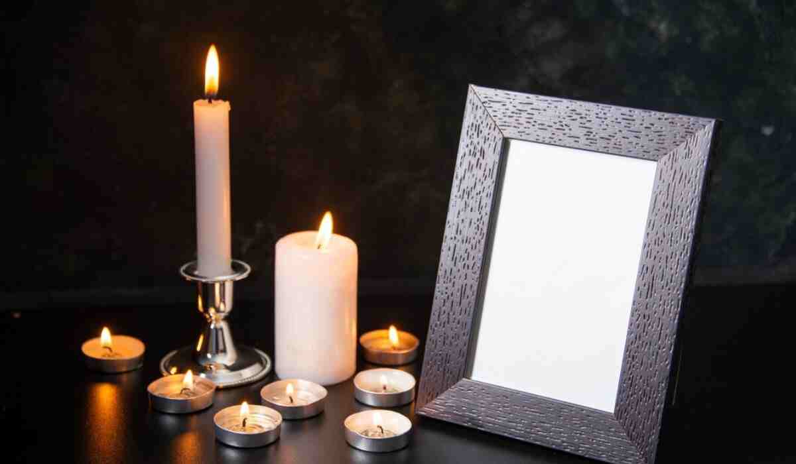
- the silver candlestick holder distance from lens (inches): 35.7
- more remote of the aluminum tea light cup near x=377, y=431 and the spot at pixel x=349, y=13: spot at pixel x=349, y=13
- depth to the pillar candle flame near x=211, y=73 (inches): 34.1
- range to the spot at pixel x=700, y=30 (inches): 41.9
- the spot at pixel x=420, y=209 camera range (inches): 42.7
